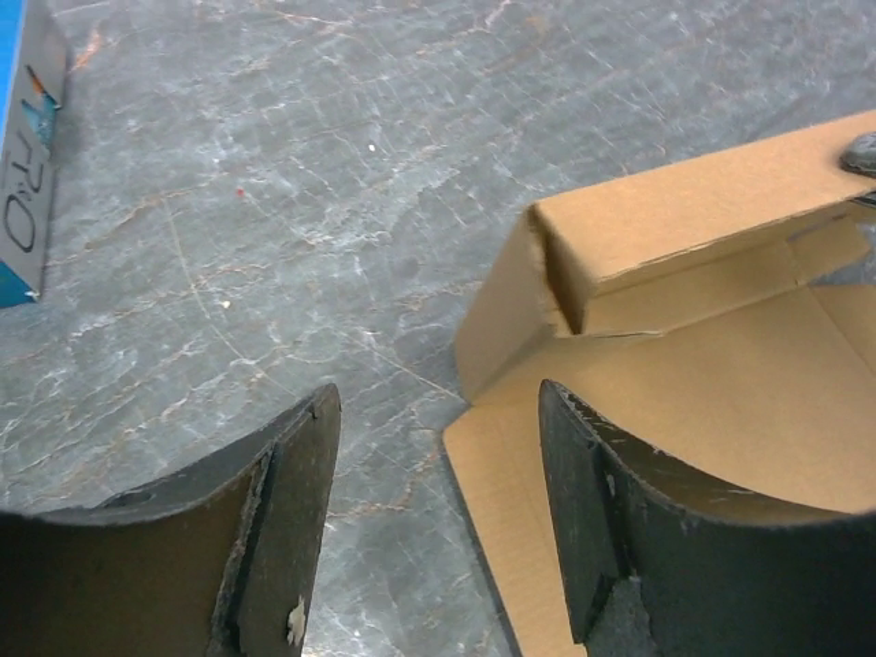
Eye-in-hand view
Does the cardboard at (667, 334) fall outside a 0.34 m radius around the gripper's fingertips?
(a) No (b) Yes
Answer: (a) No
Seen from the wrist camera, is moving the cardboard at (667, 334) toward the box at (32, 41) a move to the right or to the left?
(a) left (b) right
Answer: (a) left
With respect to the picture, does the cardboard at (667, 334) head down or up to reach the box at (32, 41)?
(a) down (b) up
Answer: (b) up
